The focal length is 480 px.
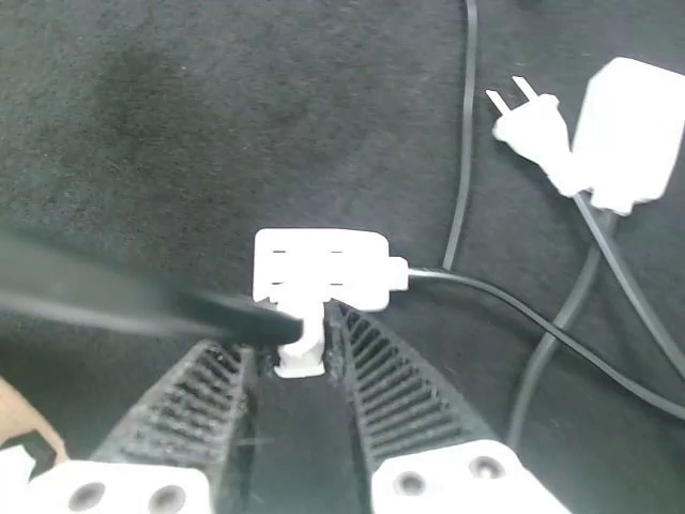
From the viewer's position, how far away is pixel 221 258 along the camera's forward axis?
0.659ft

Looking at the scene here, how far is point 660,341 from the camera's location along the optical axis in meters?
0.183

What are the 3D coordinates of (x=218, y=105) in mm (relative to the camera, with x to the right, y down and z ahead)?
(-50, -62, 210)

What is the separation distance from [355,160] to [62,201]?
0.409 feet

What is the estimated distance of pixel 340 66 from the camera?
21.0 cm

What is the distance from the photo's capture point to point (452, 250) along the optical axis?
7.75 inches

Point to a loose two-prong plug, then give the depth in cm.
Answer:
[533, 126], 19.5 cm

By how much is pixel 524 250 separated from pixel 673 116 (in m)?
0.073

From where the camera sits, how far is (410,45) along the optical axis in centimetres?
21.0

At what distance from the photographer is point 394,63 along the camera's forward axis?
0.210 metres

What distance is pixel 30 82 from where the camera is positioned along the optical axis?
0.704 feet

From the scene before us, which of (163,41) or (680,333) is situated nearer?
(680,333)

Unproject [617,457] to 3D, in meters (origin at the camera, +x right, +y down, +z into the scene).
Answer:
(0.106, 0.079, 0.185)

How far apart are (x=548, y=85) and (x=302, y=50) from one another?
10.6 cm

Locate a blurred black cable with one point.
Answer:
[119,298]

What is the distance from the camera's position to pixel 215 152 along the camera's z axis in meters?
0.207

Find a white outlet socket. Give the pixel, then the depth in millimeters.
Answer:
[319, 268], 174 millimeters

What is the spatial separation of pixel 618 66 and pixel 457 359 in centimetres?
12.9
